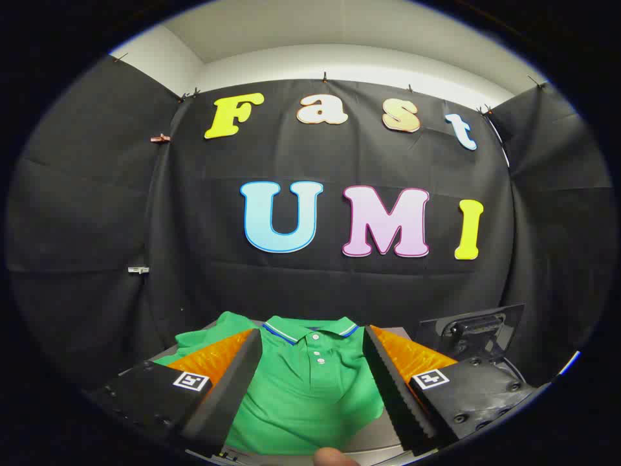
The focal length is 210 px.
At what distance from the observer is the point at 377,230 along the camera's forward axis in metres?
0.81

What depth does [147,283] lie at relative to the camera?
0.81 meters

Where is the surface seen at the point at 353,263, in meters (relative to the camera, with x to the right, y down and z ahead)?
(0.170, 0.139, 0.819)

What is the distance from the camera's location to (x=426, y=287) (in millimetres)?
787

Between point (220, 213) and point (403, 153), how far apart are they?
84.9cm

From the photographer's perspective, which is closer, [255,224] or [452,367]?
[452,367]

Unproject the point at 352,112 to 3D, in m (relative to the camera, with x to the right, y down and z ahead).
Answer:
(0.193, -0.645, 0.827)

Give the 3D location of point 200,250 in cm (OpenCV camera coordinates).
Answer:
(-48.9, 8.3, 85.5)

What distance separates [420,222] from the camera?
31.45 inches

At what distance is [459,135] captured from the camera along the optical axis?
2.603ft

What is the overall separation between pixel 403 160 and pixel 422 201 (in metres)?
0.22

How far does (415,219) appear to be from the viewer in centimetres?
80.1

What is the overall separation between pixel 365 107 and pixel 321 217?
2.174 feet

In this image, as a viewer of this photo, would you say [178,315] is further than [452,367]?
Yes

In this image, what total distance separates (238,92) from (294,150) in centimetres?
55.2

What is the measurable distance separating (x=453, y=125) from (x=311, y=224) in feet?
3.22

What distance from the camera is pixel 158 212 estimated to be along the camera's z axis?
835 millimetres

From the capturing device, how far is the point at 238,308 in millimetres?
847

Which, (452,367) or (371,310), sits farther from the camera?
(371,310)

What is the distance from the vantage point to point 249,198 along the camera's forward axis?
838 mm

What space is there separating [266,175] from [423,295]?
88.3 cm
